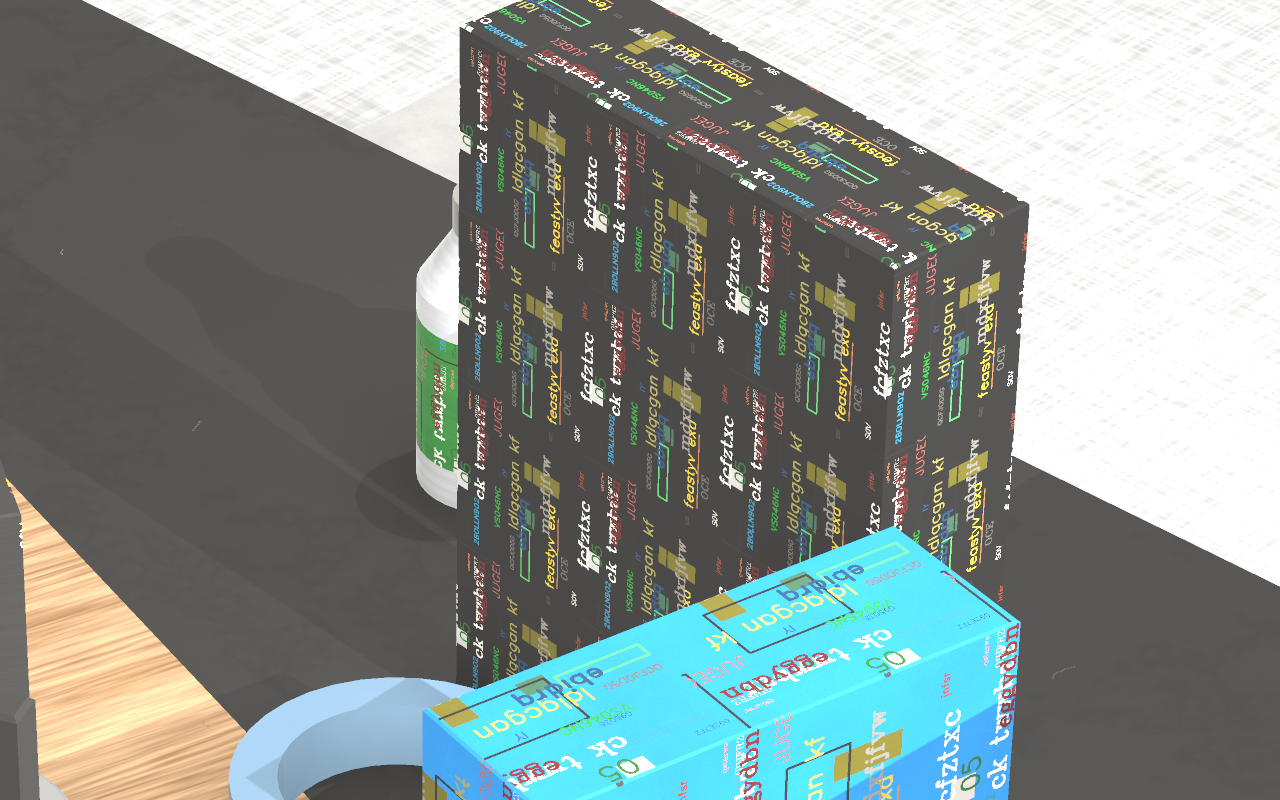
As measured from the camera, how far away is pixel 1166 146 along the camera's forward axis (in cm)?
358.5

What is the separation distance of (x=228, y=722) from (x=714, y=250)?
0.287 meters

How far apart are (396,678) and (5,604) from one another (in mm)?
165

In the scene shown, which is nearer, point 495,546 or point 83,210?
point 495,546

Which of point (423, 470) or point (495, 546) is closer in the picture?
point (495, 546)

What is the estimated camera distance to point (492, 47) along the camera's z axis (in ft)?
5.643

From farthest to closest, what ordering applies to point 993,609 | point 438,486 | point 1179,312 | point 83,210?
1. point 1179,312
2. point 83,210
3. point 438,486
4. point 993,609

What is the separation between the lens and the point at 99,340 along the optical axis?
2.057 metres

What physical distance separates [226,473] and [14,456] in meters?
0.076

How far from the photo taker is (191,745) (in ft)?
6.059

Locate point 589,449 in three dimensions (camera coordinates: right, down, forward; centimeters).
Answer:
(-1.6, 1.6, 175.8)

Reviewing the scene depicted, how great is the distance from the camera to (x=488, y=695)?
1545 mm

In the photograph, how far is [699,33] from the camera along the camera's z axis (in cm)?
172.7

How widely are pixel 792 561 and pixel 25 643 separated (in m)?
0.241

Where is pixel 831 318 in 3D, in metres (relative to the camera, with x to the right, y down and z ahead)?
(0.056, -0.024, 1.643)

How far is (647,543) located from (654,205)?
0.402 feet

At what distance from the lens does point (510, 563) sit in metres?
1.814

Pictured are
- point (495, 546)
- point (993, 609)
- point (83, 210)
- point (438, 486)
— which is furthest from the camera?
point (83, 210)

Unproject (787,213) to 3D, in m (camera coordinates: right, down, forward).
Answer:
(0.043, -0.055, 1.641)

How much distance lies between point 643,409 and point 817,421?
0.082 meters

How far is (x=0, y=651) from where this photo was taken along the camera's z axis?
173.4cm

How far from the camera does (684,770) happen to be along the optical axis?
1526 millimetres
